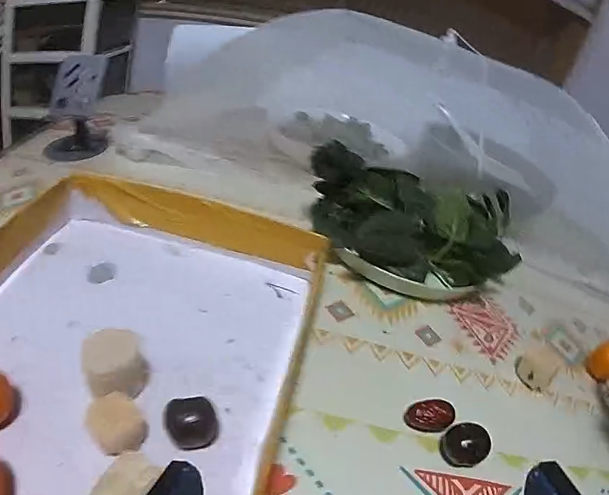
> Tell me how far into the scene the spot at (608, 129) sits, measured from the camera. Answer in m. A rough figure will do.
1.28 m
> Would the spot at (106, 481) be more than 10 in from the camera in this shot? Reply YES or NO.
NO
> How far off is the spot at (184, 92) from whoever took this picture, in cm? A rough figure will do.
49 cm
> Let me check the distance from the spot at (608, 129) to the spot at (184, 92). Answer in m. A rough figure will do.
1.46 m
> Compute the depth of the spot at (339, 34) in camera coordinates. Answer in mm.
519 mm
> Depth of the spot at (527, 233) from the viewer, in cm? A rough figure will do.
47 cm
